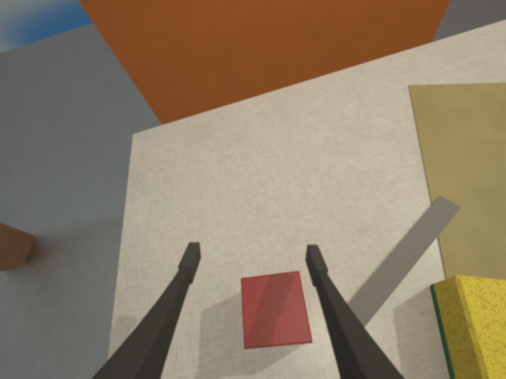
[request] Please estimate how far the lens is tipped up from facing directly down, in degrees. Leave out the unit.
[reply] 34
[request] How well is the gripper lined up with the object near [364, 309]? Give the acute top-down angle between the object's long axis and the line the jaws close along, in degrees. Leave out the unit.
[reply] 42
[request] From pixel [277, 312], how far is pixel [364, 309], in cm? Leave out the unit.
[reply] 7.5
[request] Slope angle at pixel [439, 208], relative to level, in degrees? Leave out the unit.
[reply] 0
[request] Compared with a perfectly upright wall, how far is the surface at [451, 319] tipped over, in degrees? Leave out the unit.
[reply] 0
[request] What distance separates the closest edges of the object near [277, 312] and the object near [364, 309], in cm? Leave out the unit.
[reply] 1.6
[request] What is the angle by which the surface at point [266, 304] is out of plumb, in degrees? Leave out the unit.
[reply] 90
